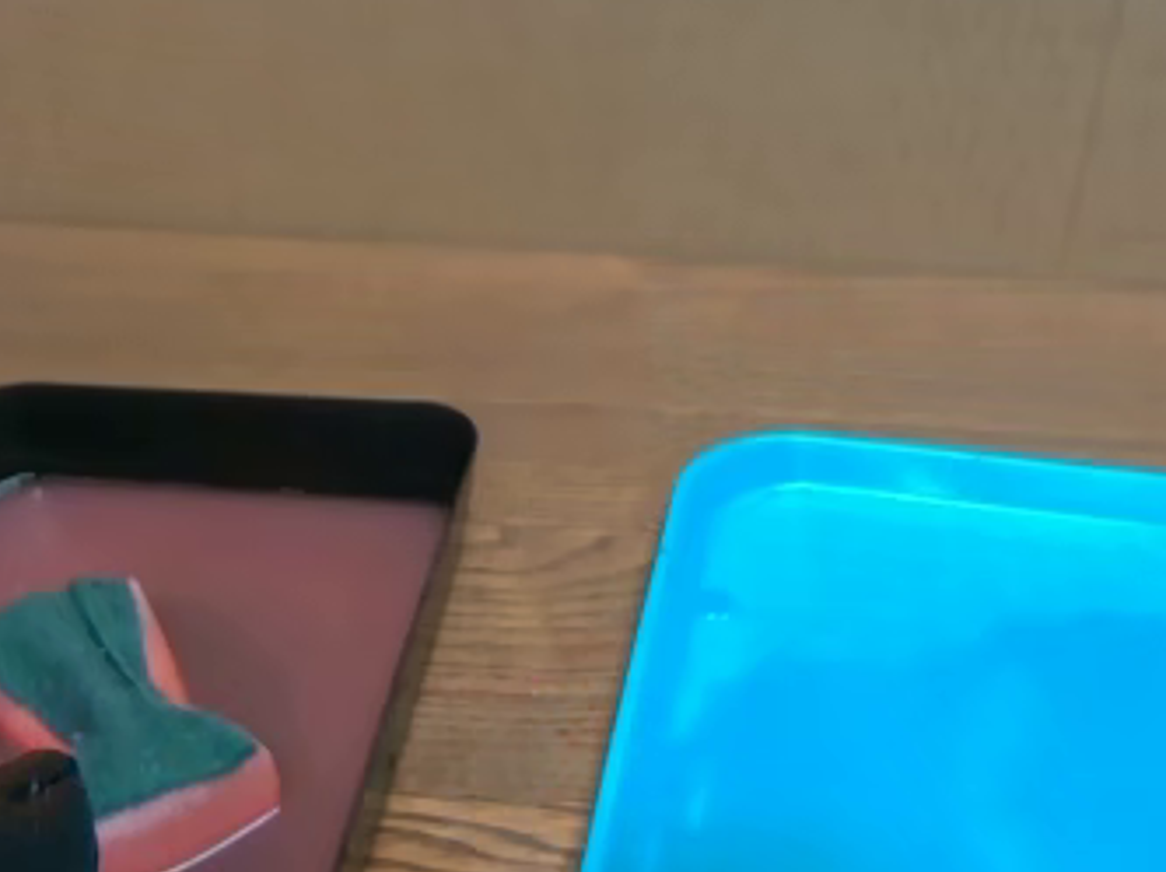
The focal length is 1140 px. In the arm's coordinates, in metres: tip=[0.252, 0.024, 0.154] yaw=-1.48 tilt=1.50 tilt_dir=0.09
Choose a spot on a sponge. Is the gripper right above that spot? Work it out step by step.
Sponge: pixel (71, 677)
Spot straight below the gripper: below the image
Error right in the image ≈ -0.144 m
Error up in the image ≈ 0.154 m
Image right, in the arm's axes = (cos(yaw), sin(yaw)) = (cos(-1.48), sin(-1.48)) = (0.091, -0.996)
Image up, in the arm's axes = (-sin(yaw), cos(yaw)) = (0.996, 0.091)
Move = error right × image right + error up × image up = -0.144 × (0.091, -0.996) + 0.154 × (0.996, 0.091) = (0.140, 0.157) m
Target = tip + move = (0.252, 0.024) + (0.140, 0.157) = (0.392, 0.181) m
Length of the move = √(0.140² + 0.157²) = 0.210 m
Lined up (within 0.02 m)? 0.210 ≥ 0.02, so no
